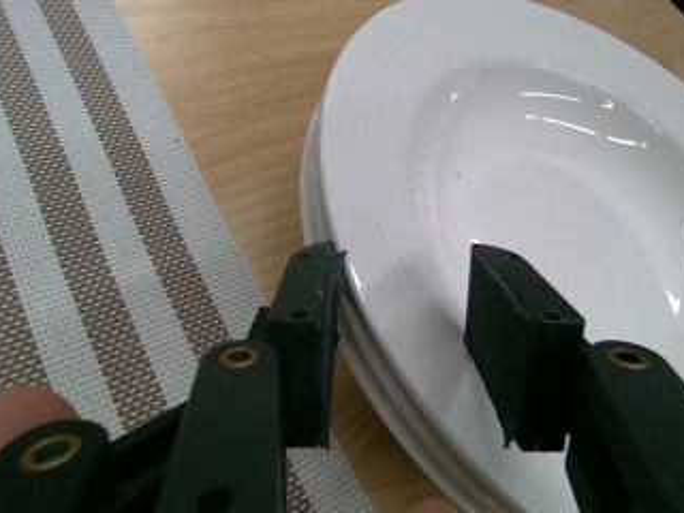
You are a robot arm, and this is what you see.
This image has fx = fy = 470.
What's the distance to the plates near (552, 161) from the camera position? Estimated at 19.5 cm.
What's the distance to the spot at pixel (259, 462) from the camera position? Estimated at 5.2 cm.
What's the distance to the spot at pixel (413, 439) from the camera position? Estimated at 9.6 cm.
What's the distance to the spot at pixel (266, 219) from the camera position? Estimated at 16.4 cm.
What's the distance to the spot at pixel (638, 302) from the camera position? Estimated at 17.6 cm.
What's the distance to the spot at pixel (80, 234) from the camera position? Estimated at 14.0 cm.
